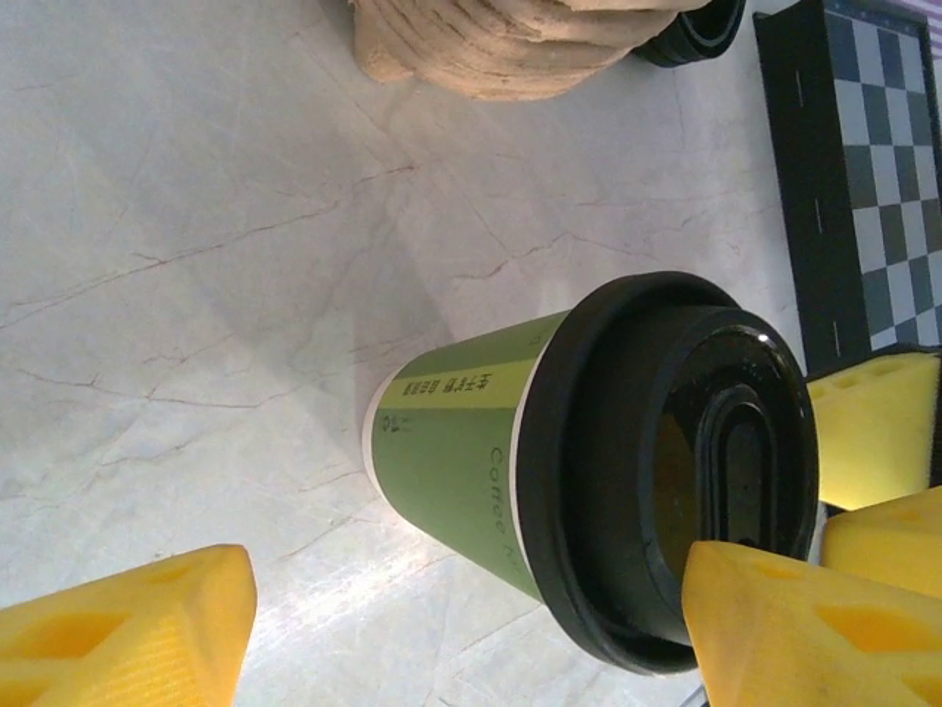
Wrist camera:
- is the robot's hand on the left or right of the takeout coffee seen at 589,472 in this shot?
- left
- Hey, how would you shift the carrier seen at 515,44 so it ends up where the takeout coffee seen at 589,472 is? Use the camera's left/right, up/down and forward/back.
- 0.9 cm right, 10.5 cm down, 5.0 cm back
